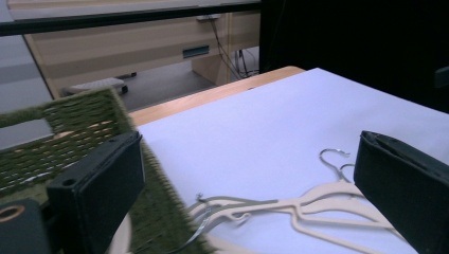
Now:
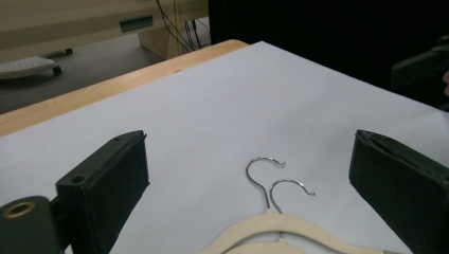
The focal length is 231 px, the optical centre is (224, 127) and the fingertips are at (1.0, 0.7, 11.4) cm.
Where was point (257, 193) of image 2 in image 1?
[330, 171]
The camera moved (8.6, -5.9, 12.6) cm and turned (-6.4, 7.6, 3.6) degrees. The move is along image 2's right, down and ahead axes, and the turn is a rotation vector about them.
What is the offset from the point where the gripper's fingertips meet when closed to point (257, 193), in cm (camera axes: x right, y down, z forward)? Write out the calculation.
In image 1: (330, 171)
Lens distortion: small
Without the rotation = (330, 171) rotated by (6.4, -7.6, -3.6) degrees = (295, 138)
Shift in y = 138 − 193 = -55 px
Pixels from centre = 138 − 127 = 11 px
Depth = (focal length × move down − pixels from centre × move ahead) / shift = (231 × (-5.9) − 11 × 12.6) / (-55) = (-1362.9 − 138.6) / (-55) = -1501.5 / (-55) = 27.3 cm
Right of the camera = (x − centre x) × depth / focal length = (257 − 224) × 27.3 / 231 = 3.9 cm
Down from the camera = (y − centre y) × depth / focal length = (193 − 127) × 27.3 / 231 = 7.8 cm
Offset = (right, down, depth) − fingertips = (3.9, 7.8, 27.3) − (1.0, 0.7, 11.4) = (2.9, 7.1, 15.9) cm
Would closing now pinch that exact spot? no
